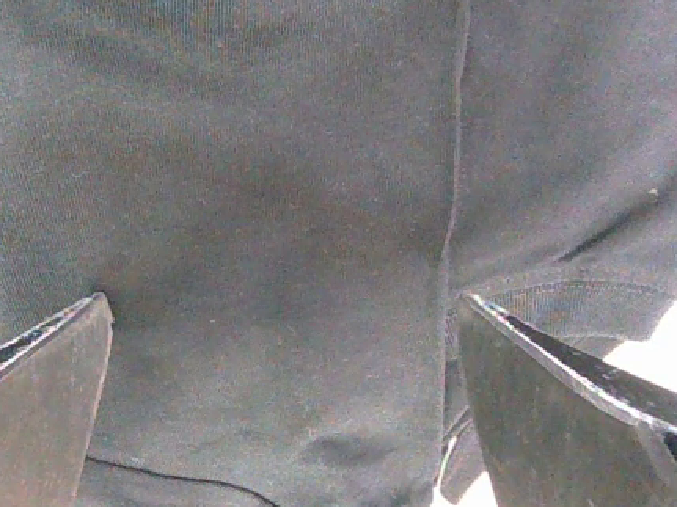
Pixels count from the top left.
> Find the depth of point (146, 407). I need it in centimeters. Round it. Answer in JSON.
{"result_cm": 17}
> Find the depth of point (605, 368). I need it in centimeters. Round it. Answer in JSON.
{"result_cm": 10}
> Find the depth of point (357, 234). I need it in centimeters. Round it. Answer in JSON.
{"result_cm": 16}
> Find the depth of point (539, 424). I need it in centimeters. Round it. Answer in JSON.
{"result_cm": 10}
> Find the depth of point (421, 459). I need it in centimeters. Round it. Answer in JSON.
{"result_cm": 22}
